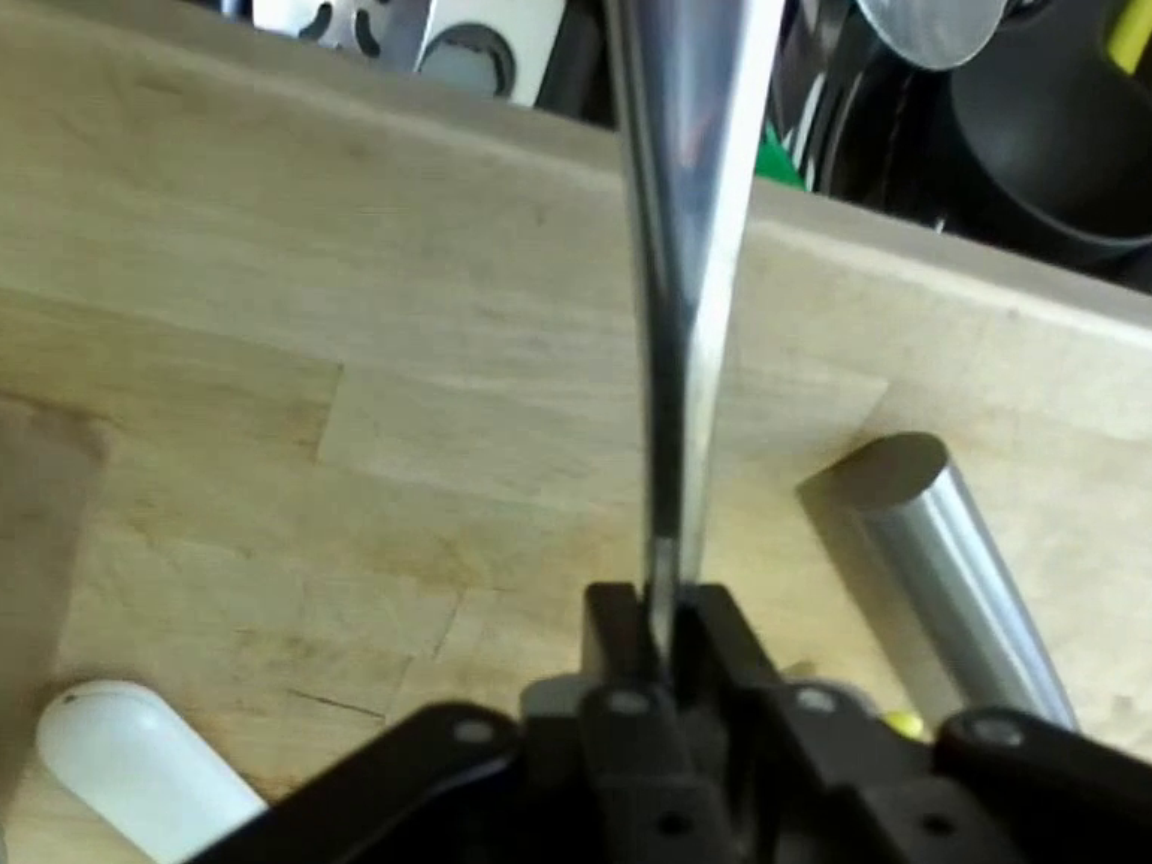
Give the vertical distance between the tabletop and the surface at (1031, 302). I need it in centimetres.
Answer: 0.0
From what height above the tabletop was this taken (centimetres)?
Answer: 17.4
